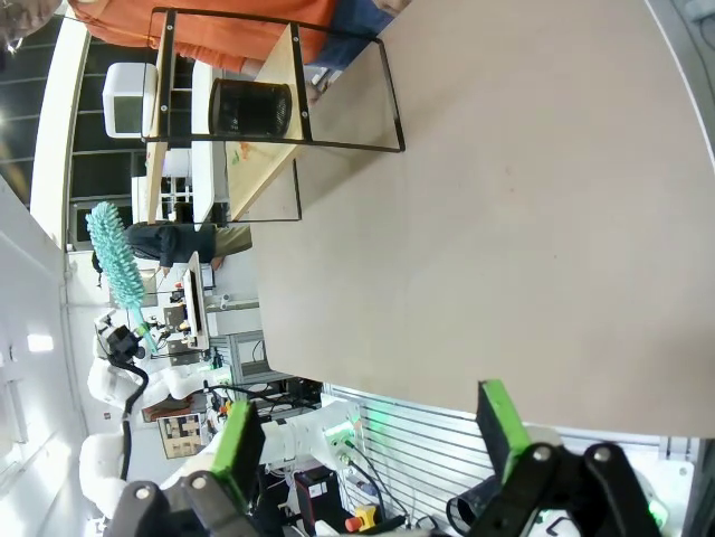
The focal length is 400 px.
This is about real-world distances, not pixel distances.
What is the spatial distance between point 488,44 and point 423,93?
12.9 centimetres

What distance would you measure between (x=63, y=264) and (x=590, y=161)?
238.37 inches

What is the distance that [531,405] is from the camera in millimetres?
416

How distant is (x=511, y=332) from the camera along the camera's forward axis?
437 millimetres

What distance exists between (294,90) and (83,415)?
20.265 feet

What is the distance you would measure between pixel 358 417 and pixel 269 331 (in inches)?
14.61

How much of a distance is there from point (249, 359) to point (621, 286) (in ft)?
10.15

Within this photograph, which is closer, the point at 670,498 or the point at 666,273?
the point at 666,273

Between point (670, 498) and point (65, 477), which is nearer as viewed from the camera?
point (670, 498)

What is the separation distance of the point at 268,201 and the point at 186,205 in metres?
3.98

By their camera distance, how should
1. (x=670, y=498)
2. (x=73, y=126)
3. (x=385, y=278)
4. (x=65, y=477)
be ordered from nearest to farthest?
(x=670, y=498) < (x=385, y=278) < (x=65, y=477) < (x=73, y=126)

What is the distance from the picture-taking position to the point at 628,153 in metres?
0.29

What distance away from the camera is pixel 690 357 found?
0.839 ft

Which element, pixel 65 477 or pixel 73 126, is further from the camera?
pixel 73 126

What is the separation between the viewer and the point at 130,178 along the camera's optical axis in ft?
16.41

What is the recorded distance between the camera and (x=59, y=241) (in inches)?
170.76

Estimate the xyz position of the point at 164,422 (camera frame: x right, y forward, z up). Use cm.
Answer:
(-156.9, 286.3, -118.3)

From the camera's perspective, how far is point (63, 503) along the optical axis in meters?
2.95

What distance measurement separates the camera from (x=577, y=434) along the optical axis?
0.49 meters

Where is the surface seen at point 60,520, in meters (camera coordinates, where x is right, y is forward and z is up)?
(-3.014, 2.710, -2.475)

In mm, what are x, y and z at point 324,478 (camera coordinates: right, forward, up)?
(-200, 2184, -1198)

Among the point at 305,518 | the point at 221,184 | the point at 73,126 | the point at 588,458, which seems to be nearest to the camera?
the point at 588,458

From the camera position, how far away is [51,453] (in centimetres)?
307.2
